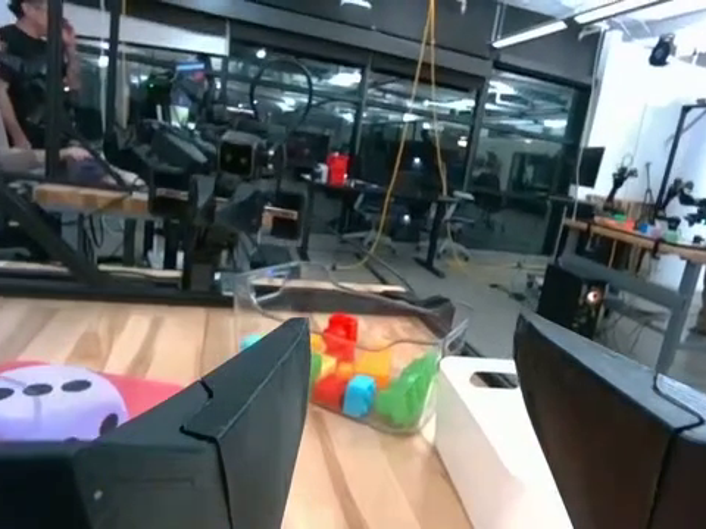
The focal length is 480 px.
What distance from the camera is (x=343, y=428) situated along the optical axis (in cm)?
47.7

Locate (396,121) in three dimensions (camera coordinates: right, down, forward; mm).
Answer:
(445, -1456, 4848)

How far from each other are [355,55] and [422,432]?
470.9 cm

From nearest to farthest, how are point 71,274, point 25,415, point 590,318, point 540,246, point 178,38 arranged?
point 25,415 < point 71,274 < point 590,318 < point 178,38 < point 540,246

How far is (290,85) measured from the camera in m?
4.471

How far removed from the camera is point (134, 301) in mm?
717

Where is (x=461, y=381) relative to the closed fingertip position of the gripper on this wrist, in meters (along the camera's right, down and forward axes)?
(0.081, 0.087, 0.317)

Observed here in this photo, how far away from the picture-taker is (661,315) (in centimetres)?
314.2

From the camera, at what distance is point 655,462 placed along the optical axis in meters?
0.060

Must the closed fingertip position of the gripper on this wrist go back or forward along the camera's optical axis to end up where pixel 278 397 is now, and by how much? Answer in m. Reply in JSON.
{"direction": "back", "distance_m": 0.027}

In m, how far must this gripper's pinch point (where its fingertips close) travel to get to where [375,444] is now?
0.380

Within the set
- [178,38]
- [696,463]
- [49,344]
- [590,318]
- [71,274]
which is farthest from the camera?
[178,38]

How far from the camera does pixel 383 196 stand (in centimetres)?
475.2

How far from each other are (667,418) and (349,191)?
432.4cm

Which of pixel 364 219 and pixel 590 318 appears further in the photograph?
pixel 364 219

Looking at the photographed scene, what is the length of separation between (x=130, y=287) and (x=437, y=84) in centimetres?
470.7

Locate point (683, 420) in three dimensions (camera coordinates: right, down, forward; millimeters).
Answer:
(42, 20, 59)

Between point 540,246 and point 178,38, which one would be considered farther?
point 540,246

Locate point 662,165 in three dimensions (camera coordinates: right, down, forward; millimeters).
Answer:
(2514, -807, 3744)

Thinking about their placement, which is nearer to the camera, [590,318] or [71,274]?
[71,274]

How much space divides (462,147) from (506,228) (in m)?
1.058

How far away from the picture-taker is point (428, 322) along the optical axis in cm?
80.0

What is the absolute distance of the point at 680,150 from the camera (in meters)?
3.596

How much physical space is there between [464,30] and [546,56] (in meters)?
1.006

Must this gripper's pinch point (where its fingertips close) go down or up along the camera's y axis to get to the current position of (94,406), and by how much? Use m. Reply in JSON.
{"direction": "down", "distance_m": 0.075}

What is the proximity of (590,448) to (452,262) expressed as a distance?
5.164 metres

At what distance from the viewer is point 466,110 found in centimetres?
498.5
